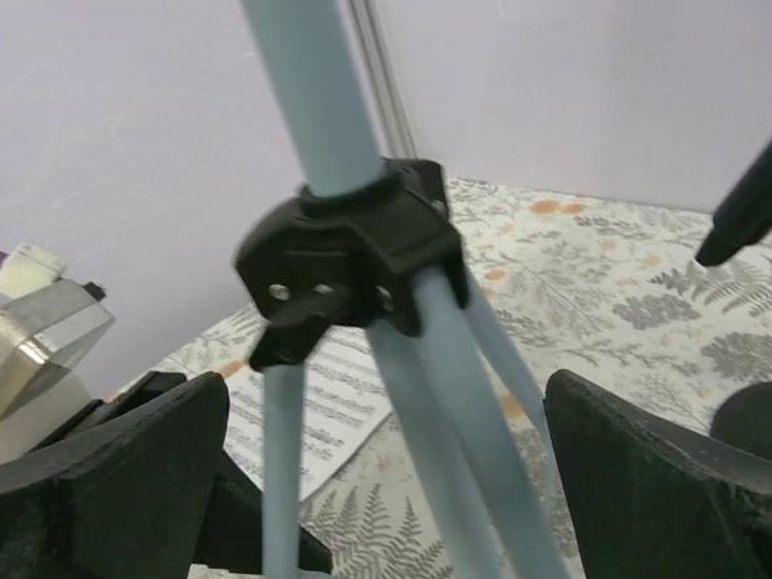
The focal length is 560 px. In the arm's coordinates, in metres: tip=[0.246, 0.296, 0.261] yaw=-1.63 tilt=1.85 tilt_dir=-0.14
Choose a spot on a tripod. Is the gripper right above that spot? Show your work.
Tripod: at (350, 254)
Where the gripper would land: below the image
Error right in the image ≈ 0.001 m
Error up in the image ≈ 0.009 m
Image right, in the arm's axes = (cos(yaw), sin(yaw)) = (cos(-1.63), sin(-1.63)) = (-0.059, -0.998)
Image up, in the arm's axes = (-sin(yaw), cos(yaw)) = (0.998, -0.059)
Move = error right × image right + error up × image up = 0.001 × (-0.059, -0.998) + 0.009 × (0.998, -0.059) = (0.009, -0.002) m
Target = tip + move = (0.246, 0.296) + (0.009, -0.002) = (0.255, 0.294) m
Distance to move = √(0.009² + (-0.002)²) = 0.009 m
Lined up (within 0.02 m)? 0.009 < 0.02, so yes
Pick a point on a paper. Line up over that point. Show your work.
Paper: at (348, 405)
Where the gripper would land: below the image
Error right in the image ≈ -0.115 m
Error up in the image ≈ 0.280 m
Image right, in the arm's axes = (cos(yaw), sin(yaw)) = (cos(-1.63), sin(-1.63)) = (-0.059, -0.998)
Image up, in the arm's axes = (-sin(yaw), cos(yaw)) = (0.998, -0.059)
Move = error right × image right + error up × image up = -0.115 × (-0.059, -0.998) + 0.280 × (0.998, -0.059) = (0.286, 0.098) m
Target = tip + move = (0.246, 0.296) + (0.286, 0.098) = (0.532, 0.394) m
Distance to move = √(0.286² + 0.098²) = 0.302 m
Lined up before moving (within 0.02 m)? 0.302 ≥ 0.02, so no
